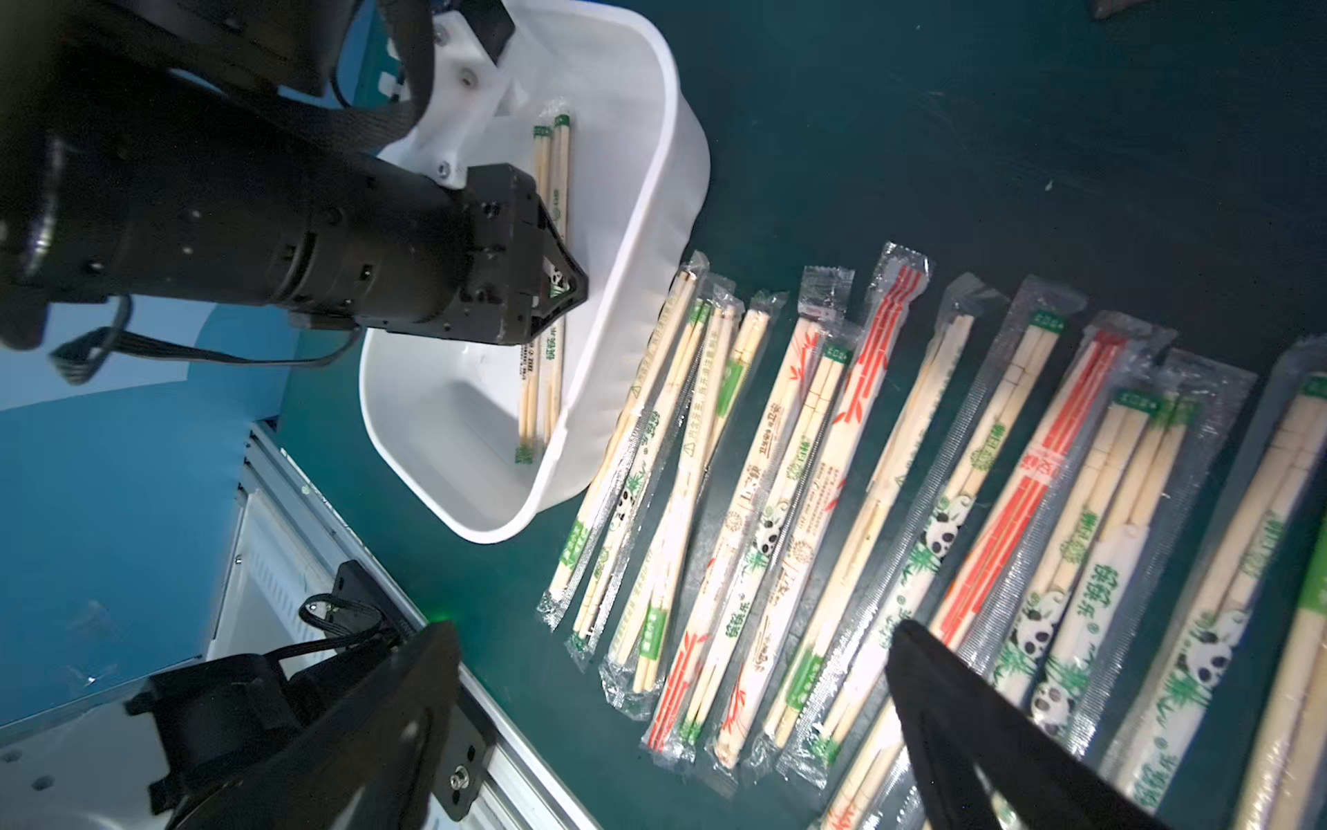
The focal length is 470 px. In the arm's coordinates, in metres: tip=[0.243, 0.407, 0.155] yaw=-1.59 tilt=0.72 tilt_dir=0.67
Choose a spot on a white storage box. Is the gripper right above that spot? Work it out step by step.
White storage box: pixel (439, 393)
Where the gripper would land: (809, 534)
Offset right in the picture ≈ -0.241 m
Offset up in the picture ≈ 0.066 m
Picture right, in the arm's axes = (cos(yaw), sin(yaw)) = (cos(-1.59), sin(-1.59)) = (-0.019, -1.000)
Picture up, in the arm's axes = (-sin(yaw), cos(yaw)) = (1.000, -0.019)
Move = offset right * picture right + offset up * picture up = -0.241 * (-0.019, -1.000) + 0.066 * (1.000, -0.019) = (0.071, 0.240) m
Target = tip + move = (0.243, 0.407) + (0.071, 0.240) = (0.314, 0.647) m
Length of the move = sqrt(0.071^2 + 0.240^2) = 0.250 m
Lined up (within 0.02 m)? 0.250 >= 0.02, so no
